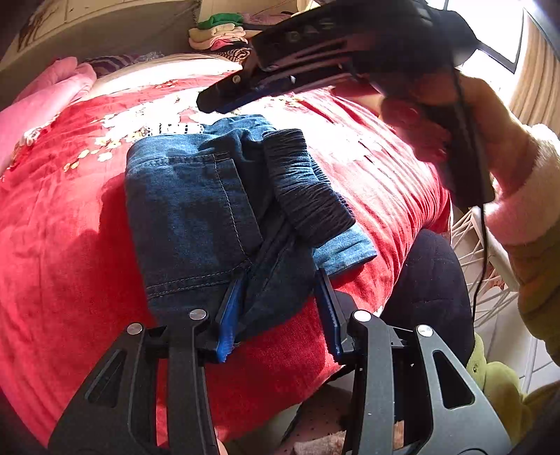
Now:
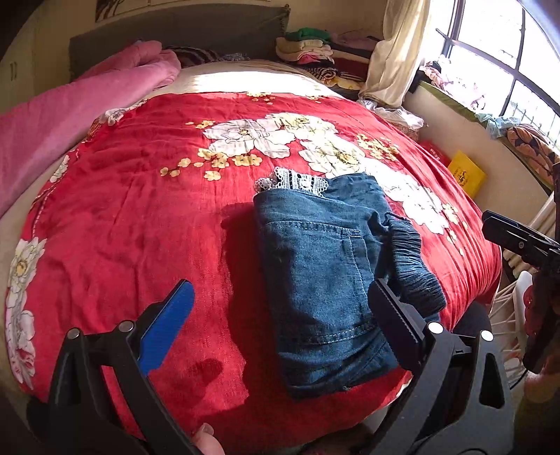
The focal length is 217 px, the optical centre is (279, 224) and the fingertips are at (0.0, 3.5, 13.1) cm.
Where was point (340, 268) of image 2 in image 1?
[201, 194]
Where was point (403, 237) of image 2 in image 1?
[278, 143]
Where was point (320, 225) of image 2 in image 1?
[177, 158]
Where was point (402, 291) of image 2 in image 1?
[284, 210]
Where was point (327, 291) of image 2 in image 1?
[185, 223]
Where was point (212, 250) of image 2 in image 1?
[95, 221]
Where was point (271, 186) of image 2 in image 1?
[140, 141]
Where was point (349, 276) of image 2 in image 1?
[213, 202]
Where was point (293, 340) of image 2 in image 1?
[156, 288]
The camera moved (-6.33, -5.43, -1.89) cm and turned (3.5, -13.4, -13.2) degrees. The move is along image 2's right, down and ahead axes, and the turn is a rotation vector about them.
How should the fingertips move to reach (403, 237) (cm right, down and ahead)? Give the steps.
Same point in image 1: (278, 143)
Lens distortion: significant, but it mostly cancels in the depth
With the camera's turn undone = (278, 143) rotated by (-3.5, 13.4, 13.2) degrees = (346, 163)
Parallax in y = 163 − 237 = -74 px
Pixels from centre = 163 − 224 = -61 px
Depth = (focal length × move down − pixels from centre × move ahead) / parallax = (217 × (-5.43) − (-61) × (-1.89)) / (-74) = (-1178.31 − 115.29) / (-74) = -1293.6 / (-74) = 17.5 cm
Right of the camera ≈ 11.4 cm
Down from the camera ≈ 1.2 cm
From the fingertips = (right, down, depth) − fingertips = (11.4, 1.2, 17.5) − (0.0, 3.5, 13.1) = (11.4, -2.3, 4.4) cm
Between the fingers? no
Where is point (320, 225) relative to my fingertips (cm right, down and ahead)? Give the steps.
Same point in image 1: (177, 158)
Lens distortion: too large to triangulate
Depth ≈ 18.2 cm
Right of the camera = (x − centre x) × depth / focal length = (320 − 279) × 18.2 / 217 = 3.4 cm
Down from the camera = (y − centre y) × depth / focal length = (225 − 224) × 18.2 / 217 = 0.1 cm
From the fingertips = (right, down, depth) − fingertips = (3.4, 0.1, 18.2) − (0.0, 3.5, 13.1) = (3.4, -3.4, 5.1) cm
Between the fingers? no
